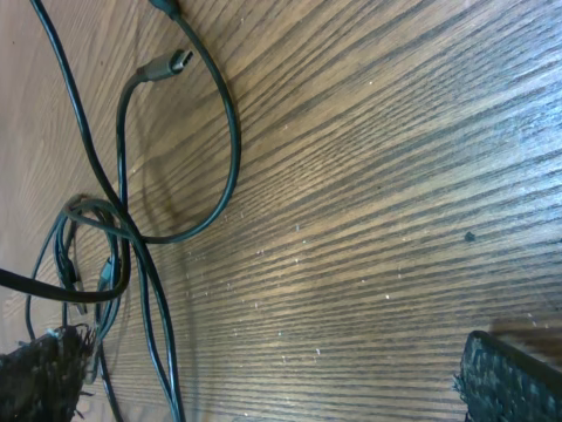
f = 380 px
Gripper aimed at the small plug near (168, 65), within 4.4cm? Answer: no
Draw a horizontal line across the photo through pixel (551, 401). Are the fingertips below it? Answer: no
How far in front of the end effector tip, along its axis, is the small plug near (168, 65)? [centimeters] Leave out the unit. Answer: 15.5
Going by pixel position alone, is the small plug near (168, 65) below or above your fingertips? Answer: above
